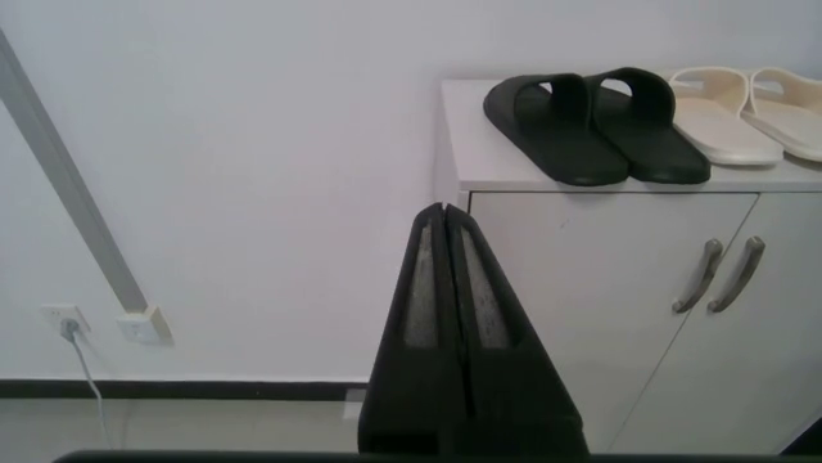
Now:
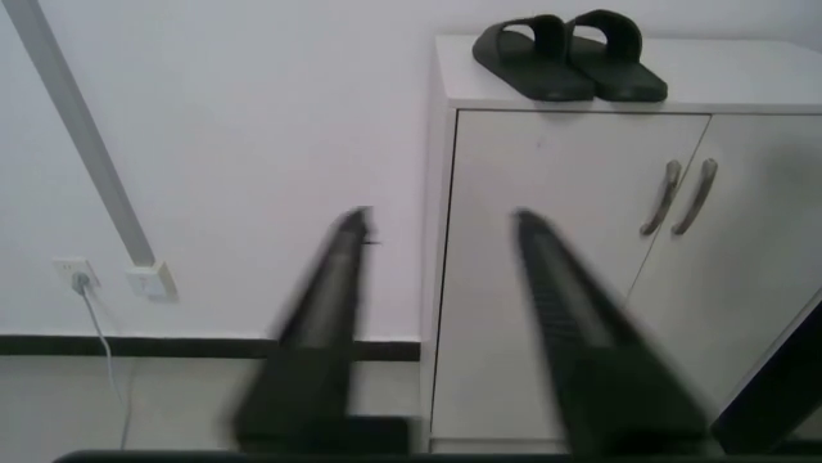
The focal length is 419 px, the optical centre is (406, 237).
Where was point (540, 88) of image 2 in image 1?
[566, 171]
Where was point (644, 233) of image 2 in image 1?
[677, 310]
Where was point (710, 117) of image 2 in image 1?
[758, 196]
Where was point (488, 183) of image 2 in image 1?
[504, 265]
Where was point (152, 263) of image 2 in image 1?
[144, 308]
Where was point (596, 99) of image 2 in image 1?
[629, 179]
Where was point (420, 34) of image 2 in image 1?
[426, 78]
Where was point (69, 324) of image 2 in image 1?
[59, 368]
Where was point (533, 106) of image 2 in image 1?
[557, 187]
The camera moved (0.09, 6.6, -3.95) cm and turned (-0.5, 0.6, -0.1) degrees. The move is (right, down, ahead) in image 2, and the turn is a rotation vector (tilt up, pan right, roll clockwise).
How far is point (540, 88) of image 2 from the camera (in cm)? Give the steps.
Same point in image 1: (566, 171)
Lens distortion: small
With the camera's turn undone = (566, 171) rotated by (0.5, -0.6, 0.1) degrees = (561, 168)
Shift in y = 168 - 88 = 80 px
Pixels from centre = 168 - 237 = -69 px
Depth = (focal length · move down - pixels from centre · move ahead) / shift = (419 · 6.6 - (-69) · (-3.95)) / 80 = (2765.4 - 272.55) / 80 = 2492.85 / 80 = 31.2 cm
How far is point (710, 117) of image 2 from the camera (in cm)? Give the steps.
Same point in image 1: (758, 196)
Lens distortion: too large to triangulate
Depth ≈ 33.8 cm
